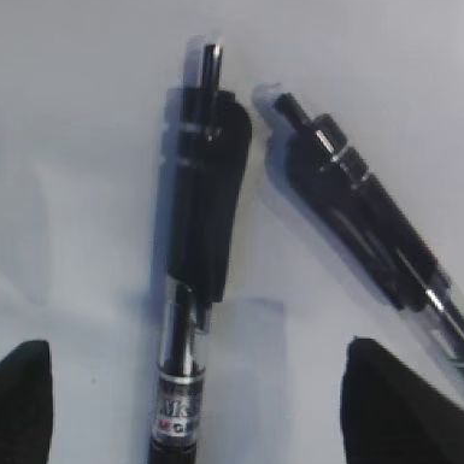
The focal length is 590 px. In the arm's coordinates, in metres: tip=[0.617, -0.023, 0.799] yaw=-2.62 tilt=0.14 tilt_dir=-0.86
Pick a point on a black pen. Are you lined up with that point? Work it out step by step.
Black pen: pixel (327, 172)
Spot straight below the gripper: (199, 348)
Offset right in the image ≈ 0.027 m
Offset up in the image ≈ 0.041 m
Image right, in the arm's axes = (cos(yaw), sin(yaw)) = (cos(-2.62), sin(-2.62)) = (-0.867, -0.498)
Image up, in the arm's axes = (-sin(yaw), cos(yaw)) = (0.498, -0.867)
Move = offset right * image right + offset up * image up = 0.027 * (-0.867, -0.498) + 0.041 * (0.498, -0.867) = (-0.003, -0.049) m
Goal = tip + move = (0.617, -0.023) + (-0.003, -0.049) = (0.614, -0.072) m
Distance to move = sqrt((-0.003)^2 + (-0.049)^2) = 0.049 m
Lined up (within 0.02 m)? 0.049 >= 0.02, so no
